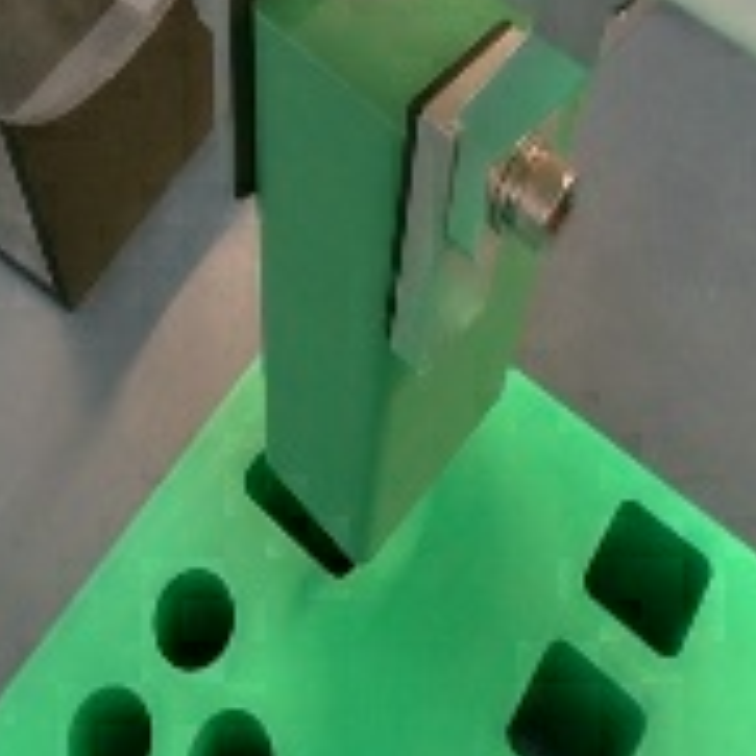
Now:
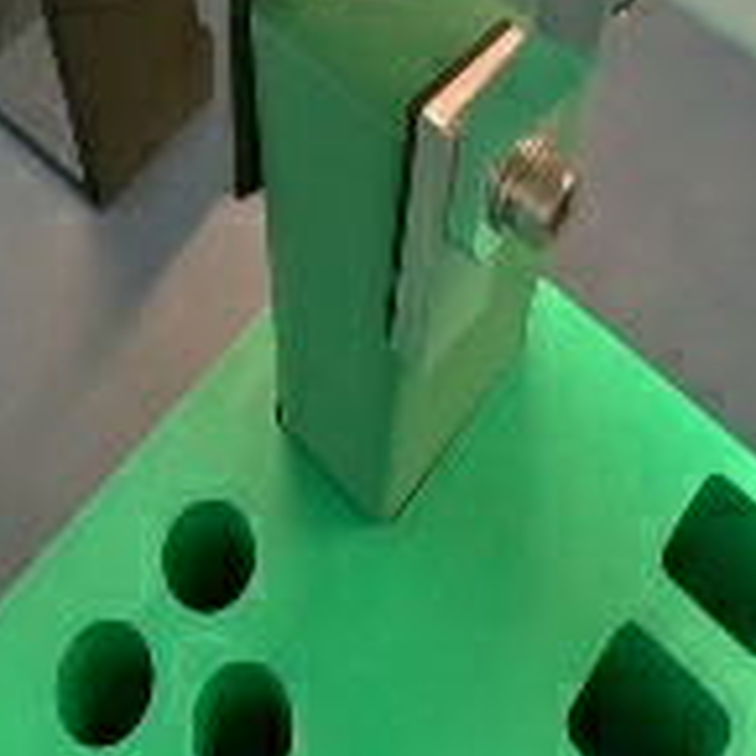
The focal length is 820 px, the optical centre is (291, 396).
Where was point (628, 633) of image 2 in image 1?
[557, 649]
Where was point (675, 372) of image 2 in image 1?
[595, 407]
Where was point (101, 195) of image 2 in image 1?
[70, 297]
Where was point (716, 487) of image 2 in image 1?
[632, 512]
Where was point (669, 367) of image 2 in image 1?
[591, 403]
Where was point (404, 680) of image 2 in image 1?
[368, 712]
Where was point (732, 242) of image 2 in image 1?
[640, 284]
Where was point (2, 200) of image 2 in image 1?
out of view
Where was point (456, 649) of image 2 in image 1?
[412, 679]
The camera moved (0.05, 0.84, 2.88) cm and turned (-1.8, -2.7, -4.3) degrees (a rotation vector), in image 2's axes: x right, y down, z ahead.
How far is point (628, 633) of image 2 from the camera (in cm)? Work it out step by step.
Match in image 1: (557, 649)
Lens distortion: small, but non-square pixels can throw off triangulation
Depth by eye ≈ 18.6 cm
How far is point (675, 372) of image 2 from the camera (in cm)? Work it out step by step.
Match in image 1: (595, 407)
Lens distortion: small
Without the rotation = (595, 407) rotated by (1.8, 2.7, 4.3) degrees = (639, 406)
Disparity in x = 639 − 675 = -36 px
Pixels from centre = 639 − 291 = 348 px
Depth = (focal length × move right − pixels from centre × move ahead) ÷ disparity = (820 × 0.05 − 348 × 2.88) ÷ (-36) = (41 − 1002.24) ÷ (-36) = -961.24 ÷ (-36) = 26.7 cm
